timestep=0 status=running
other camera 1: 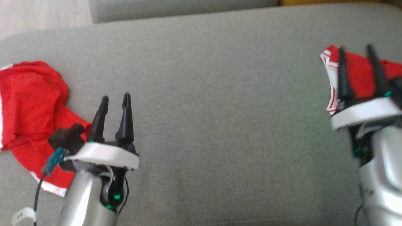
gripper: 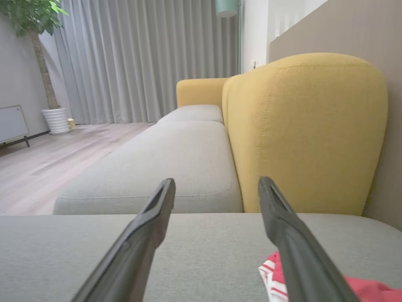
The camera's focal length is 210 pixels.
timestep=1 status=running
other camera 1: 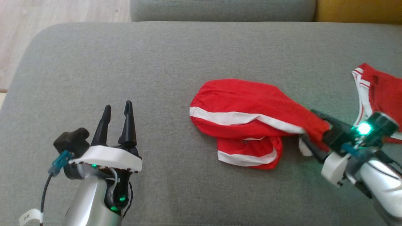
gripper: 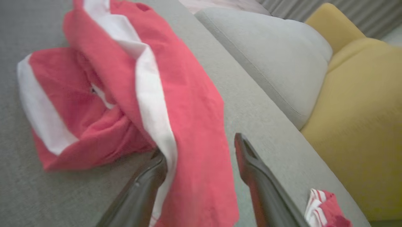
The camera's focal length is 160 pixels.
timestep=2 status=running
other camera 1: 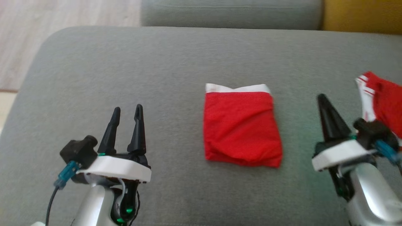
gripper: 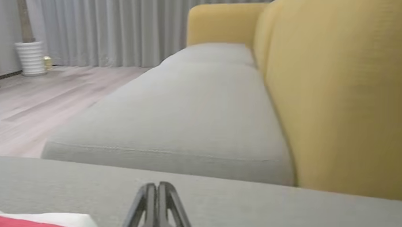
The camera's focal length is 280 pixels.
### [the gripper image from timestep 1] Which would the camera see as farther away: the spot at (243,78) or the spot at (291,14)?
The spot at (291,14) is deeper.

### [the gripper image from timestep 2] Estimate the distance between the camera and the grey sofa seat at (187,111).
Roughly 0.71 m.

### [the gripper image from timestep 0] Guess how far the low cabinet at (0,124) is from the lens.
That's 2.21 m.

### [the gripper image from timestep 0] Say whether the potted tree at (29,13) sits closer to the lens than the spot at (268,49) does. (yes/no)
No.

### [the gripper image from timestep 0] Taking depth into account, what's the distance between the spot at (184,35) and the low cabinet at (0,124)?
The distance is about 2.70 m.

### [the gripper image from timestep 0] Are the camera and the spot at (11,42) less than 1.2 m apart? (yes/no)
No.

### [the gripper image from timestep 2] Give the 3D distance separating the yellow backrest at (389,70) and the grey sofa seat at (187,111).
About 0.39 m, straight-line.

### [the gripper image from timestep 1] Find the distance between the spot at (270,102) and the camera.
Approximately 0.33 m.

